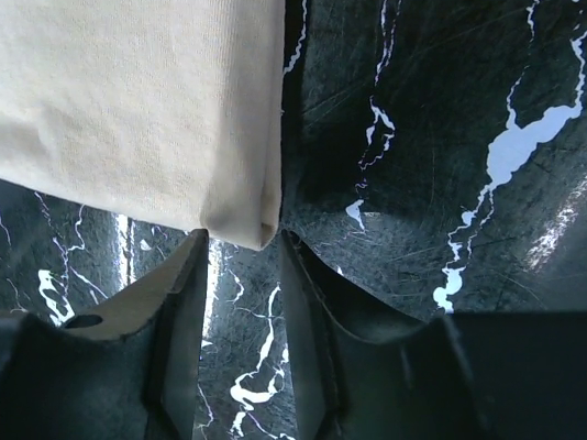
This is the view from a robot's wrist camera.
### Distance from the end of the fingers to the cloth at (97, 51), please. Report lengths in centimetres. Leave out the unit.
7.9

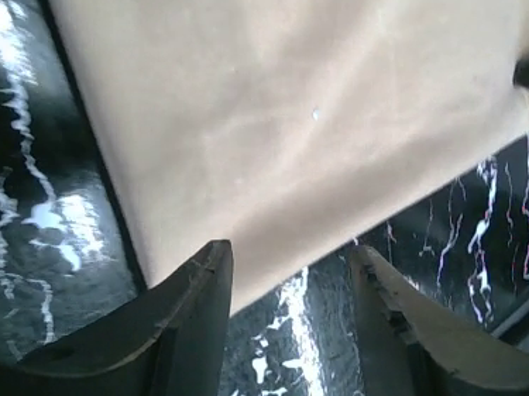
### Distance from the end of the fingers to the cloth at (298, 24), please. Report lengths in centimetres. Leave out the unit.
9.2

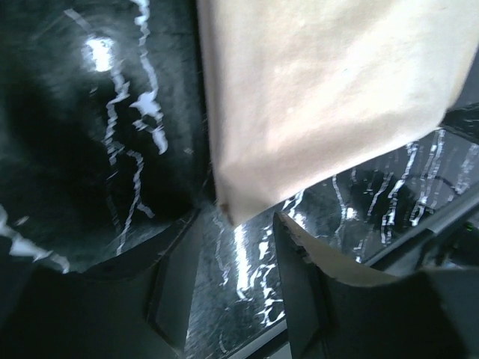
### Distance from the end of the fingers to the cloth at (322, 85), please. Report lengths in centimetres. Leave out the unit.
8.2

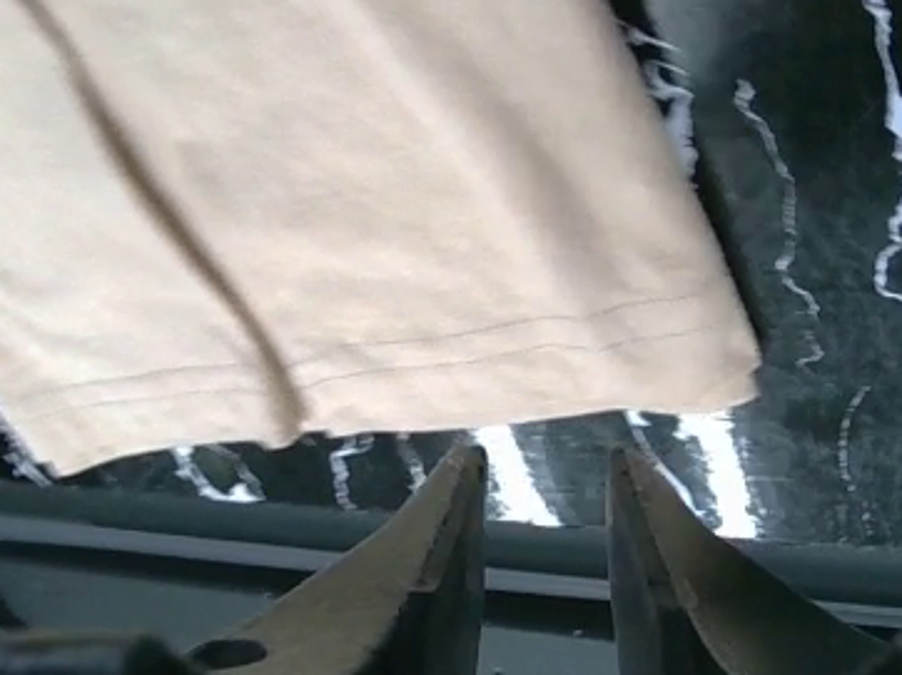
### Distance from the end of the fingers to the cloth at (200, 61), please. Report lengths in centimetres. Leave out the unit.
11.3

